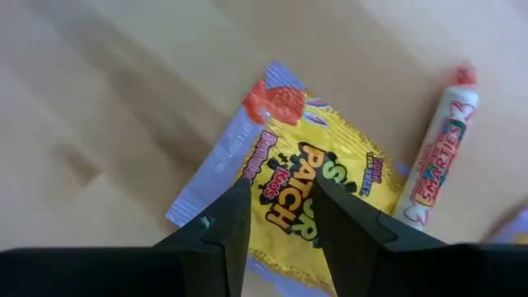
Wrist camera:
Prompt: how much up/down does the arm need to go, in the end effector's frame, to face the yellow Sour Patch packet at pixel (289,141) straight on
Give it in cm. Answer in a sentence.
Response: The up/down offset of the yellow Sour Patch packet from the tool axis, in the end effector's frame, is 1.7 centimetres up.

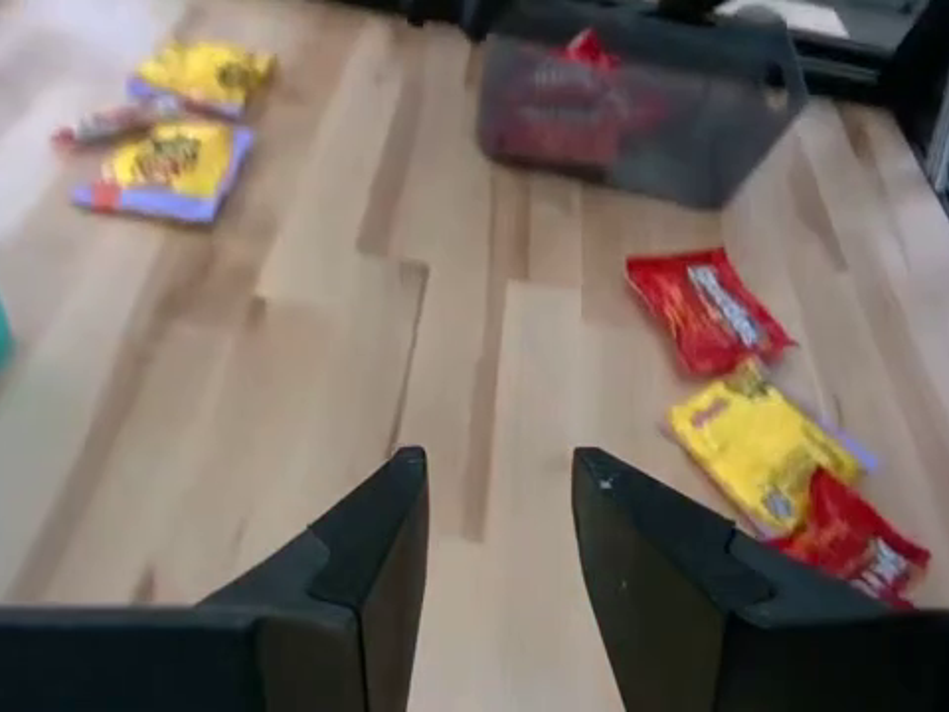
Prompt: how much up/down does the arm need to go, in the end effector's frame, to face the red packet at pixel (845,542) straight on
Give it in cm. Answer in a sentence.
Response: The up/down offset of the red packet at pixel (845,542) from the tool axis, in the end effector's frame, is 10.6 centimetres down.

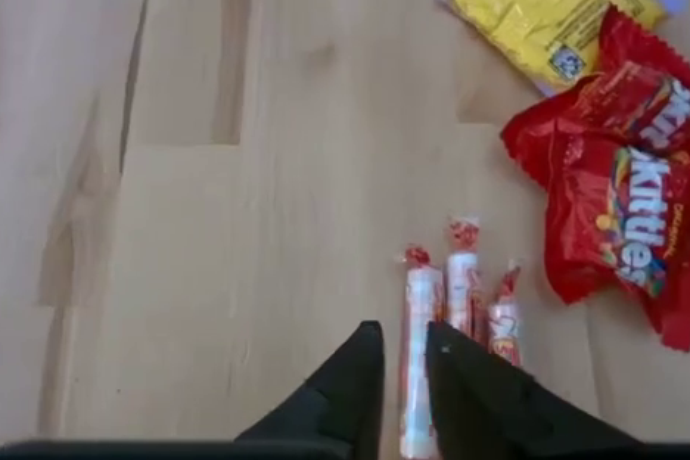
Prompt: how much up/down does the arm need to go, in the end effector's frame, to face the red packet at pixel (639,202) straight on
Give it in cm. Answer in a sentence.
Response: The up/down offset of the red packet at pixel (639,202) from the tool axis, in the end effector's frame, is 1.7 centimetres up.

